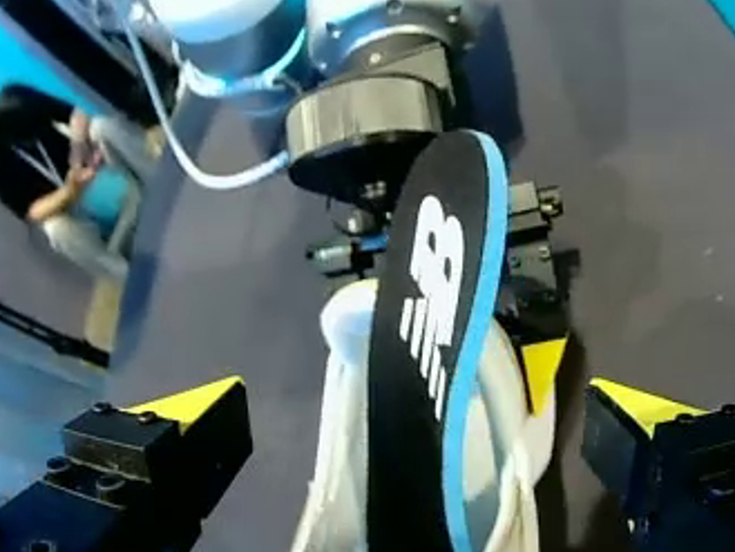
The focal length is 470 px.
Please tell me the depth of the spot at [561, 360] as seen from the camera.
around 235 mm

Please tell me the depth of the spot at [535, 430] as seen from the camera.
around 186 mm

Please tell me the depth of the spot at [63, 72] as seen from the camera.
around 1963 mm

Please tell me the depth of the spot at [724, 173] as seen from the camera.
around 213 mm

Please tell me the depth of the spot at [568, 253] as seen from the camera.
around 254 mm

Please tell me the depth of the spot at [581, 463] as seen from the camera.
around 208 mm

